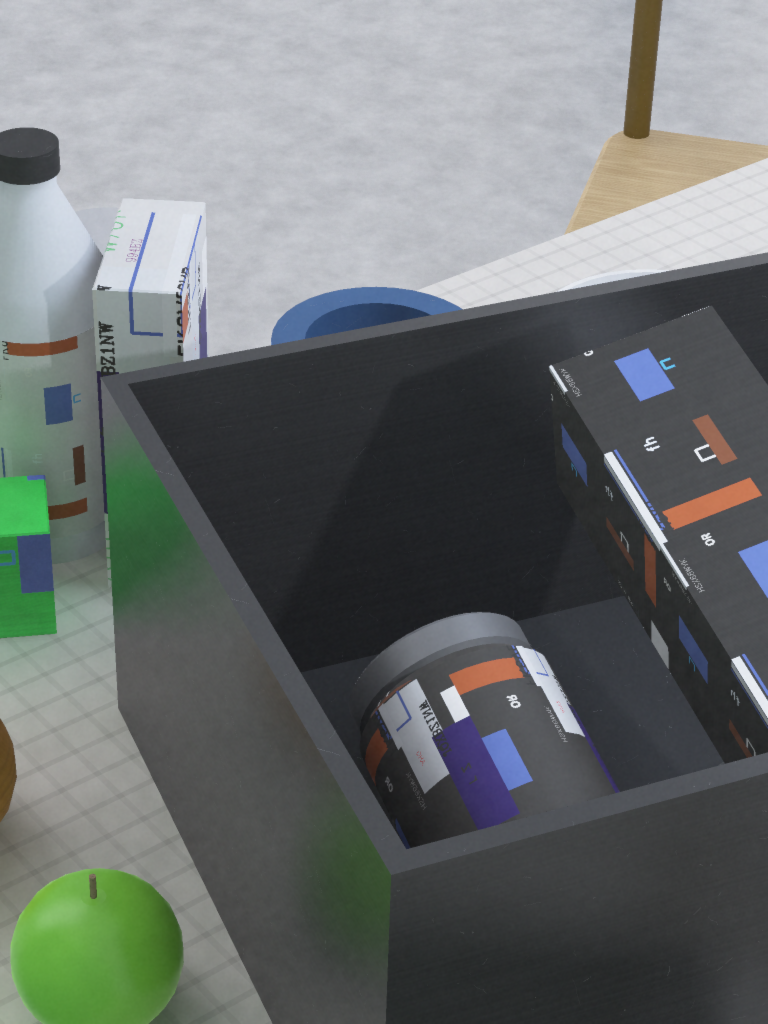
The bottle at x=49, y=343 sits 1.03 metres from the camera.
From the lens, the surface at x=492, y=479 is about 1.01 metres away.
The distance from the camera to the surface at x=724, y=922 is 0.76 metres.
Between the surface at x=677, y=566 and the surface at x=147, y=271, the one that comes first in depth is the surface at x=677, y=566.
